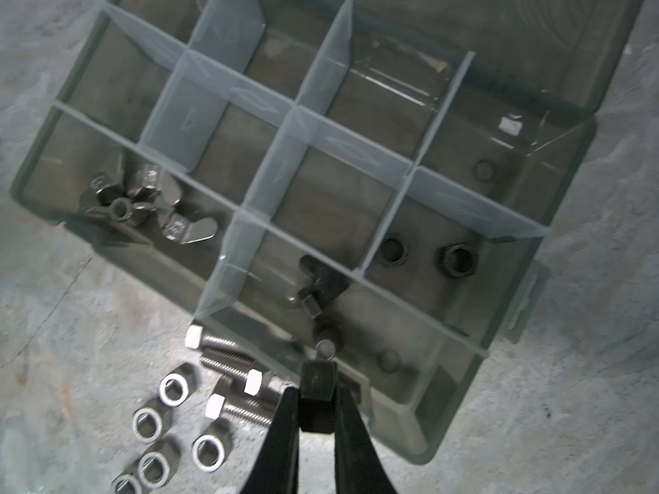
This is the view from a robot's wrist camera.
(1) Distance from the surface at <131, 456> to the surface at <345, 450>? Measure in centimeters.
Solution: About 23.1 centimeters
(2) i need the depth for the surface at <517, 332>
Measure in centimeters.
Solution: About 15.7 centimeters
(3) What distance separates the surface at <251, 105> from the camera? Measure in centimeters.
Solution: About 19.2 centimeters
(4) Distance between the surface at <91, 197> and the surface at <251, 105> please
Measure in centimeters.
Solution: About 13.6 centimeters
